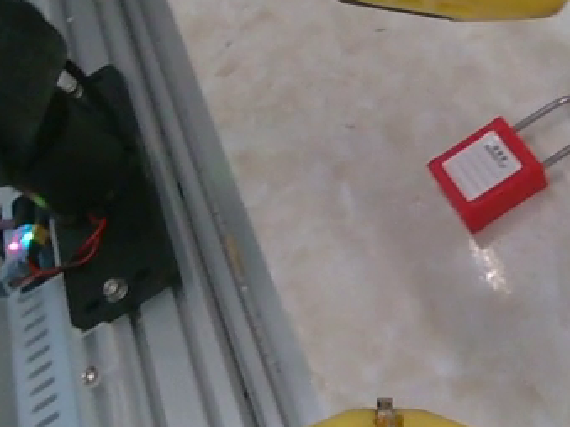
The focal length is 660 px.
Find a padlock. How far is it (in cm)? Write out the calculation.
Position in the image: (488, 172)
Edge pixels: (499, 117), (545, 186)
Size in pixels = sqrt((545 - 499)**2 + (186 - 117)**2) = 83 px
True size ~ 4.0 cm
Depth = focal length * true size / size in pixels = 660 * 4.0 / 83 = 31.8 cm
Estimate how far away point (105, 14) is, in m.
0.537
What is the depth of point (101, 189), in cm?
40.2
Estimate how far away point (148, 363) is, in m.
0.362
